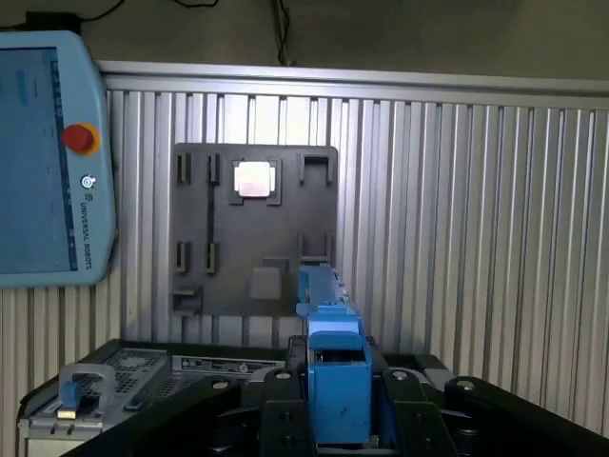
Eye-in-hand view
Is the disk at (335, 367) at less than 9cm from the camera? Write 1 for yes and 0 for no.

0

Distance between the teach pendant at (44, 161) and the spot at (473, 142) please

52.5cm or so.

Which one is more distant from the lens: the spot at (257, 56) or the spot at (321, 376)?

I think the spot at (257, 56).

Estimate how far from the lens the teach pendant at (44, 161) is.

Estimated at 43.5cm.

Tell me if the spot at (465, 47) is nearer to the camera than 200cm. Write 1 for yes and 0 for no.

1

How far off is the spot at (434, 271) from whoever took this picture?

Roughly 48.3cm from the viewpoint.

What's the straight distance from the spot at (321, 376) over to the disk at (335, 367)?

approx 0.5cm

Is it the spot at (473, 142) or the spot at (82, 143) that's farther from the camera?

I'd go with the spot at (473, 142).

